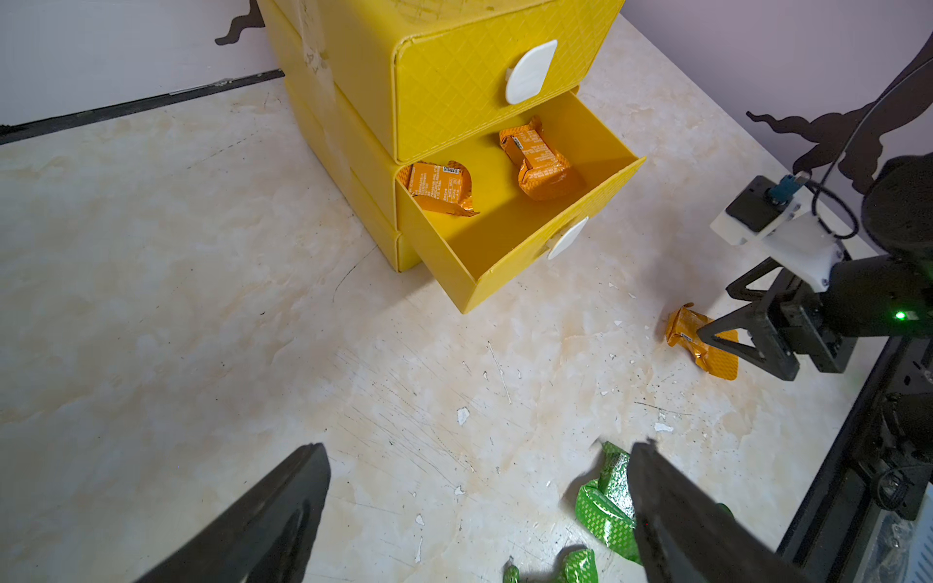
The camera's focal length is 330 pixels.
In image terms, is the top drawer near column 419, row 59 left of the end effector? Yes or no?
yes

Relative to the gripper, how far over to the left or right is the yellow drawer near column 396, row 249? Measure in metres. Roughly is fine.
Roughly 0.07 metres left for the yellow drawer near column 396, row 249.

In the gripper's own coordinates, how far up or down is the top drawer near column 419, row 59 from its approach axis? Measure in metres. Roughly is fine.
The up/down move of the end effector in its own frame that lines it up with the top drawer near column 419, row 59 is 0.10 metres up.

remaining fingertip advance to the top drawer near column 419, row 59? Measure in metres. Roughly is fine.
Roughly 0.12 metres ahead of the tips.

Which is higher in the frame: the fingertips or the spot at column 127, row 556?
The fingertips are higher in the frame.

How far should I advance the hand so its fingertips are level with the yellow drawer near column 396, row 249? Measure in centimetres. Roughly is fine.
It's 21 centimetres.

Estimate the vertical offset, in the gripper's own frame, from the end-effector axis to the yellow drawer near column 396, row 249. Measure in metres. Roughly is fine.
In the tool frame, the vertical correction needed to align with the yellow drawer near column 396, row 249 is 0.02 metres down.

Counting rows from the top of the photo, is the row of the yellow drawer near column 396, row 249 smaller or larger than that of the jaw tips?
The row number is smaller for the yellow drawer near column 396, row 249.

